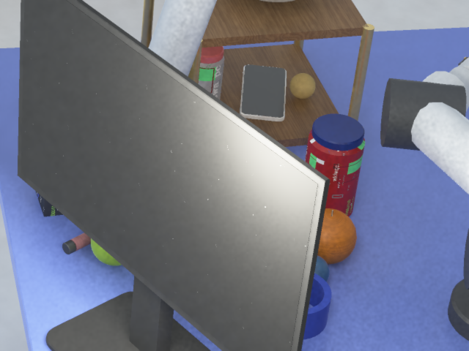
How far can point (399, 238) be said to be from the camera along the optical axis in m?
2.41

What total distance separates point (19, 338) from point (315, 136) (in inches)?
47.05

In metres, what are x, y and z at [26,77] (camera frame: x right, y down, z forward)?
(-0.274, -0.129, 2.103)

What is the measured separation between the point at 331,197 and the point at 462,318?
0.29 metres

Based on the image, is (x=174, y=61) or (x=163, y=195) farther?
(x=174, y=61)

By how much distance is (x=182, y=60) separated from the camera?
229.7 cm

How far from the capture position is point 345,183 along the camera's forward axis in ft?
7.79

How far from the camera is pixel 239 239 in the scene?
6.108 ft

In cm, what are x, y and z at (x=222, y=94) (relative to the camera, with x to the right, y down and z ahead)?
(-2.0, -13.4, 264.5)

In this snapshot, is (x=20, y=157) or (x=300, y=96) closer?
(x=20, y=157)

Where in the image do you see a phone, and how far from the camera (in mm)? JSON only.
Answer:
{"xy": [263, 93], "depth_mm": 2645}

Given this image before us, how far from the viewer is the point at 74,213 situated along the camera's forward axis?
2.13 m

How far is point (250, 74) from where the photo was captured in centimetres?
268.5

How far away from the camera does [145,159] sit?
1954mm

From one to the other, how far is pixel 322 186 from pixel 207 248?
0.26m

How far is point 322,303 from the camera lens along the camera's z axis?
2.20 m

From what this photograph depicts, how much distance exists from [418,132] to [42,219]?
1.861 feet

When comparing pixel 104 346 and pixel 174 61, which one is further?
pixel 174 61
